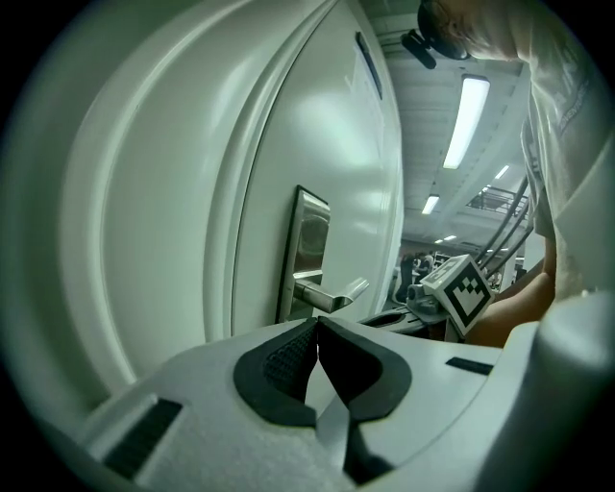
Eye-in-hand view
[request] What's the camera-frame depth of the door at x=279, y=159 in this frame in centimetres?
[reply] 13.1 cm
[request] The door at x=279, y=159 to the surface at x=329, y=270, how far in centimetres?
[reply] 19.9 cm
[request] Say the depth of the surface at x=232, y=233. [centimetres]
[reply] 10.6 cm
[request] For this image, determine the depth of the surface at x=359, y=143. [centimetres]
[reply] 29.0 cm
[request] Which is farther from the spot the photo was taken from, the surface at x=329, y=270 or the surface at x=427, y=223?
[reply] the surface at x=427, y=223
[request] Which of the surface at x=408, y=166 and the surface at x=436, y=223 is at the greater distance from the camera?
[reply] the surface at x=436, y=223
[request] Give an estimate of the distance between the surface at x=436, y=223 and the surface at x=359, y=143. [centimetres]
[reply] 436.4 cm
